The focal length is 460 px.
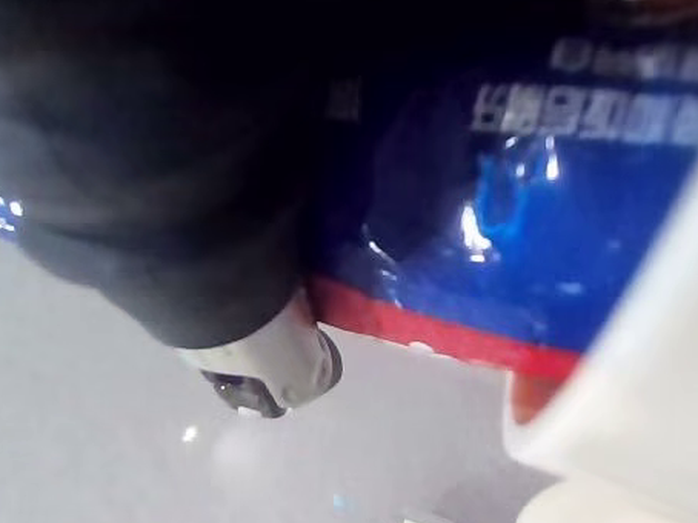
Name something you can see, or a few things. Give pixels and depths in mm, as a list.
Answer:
- tube (558, 197): 67 mm

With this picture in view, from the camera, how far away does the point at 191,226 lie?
0.066m

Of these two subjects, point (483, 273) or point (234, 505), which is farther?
point (234, 505)

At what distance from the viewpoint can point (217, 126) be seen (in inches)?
2.26

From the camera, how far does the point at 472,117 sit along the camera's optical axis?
0.070 m

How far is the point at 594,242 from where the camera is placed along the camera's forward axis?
0.220 ft

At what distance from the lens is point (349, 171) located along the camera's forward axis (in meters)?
0.078

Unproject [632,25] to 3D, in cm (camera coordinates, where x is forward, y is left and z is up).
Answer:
(6.4, -3.8, 3.1)

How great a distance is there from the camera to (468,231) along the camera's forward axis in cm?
7.3

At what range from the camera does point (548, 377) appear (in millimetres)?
74

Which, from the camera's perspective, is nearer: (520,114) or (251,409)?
(520,114)

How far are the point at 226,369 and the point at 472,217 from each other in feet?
0.182

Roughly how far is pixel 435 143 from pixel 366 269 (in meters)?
0.024

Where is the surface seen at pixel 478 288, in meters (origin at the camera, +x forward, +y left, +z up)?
(0.074, -0.021, -0.004)

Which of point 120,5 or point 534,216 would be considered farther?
point 534,216

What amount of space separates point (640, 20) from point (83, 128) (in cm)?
7.2

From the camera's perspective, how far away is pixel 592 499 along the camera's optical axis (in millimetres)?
67

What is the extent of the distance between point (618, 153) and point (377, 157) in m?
0.034
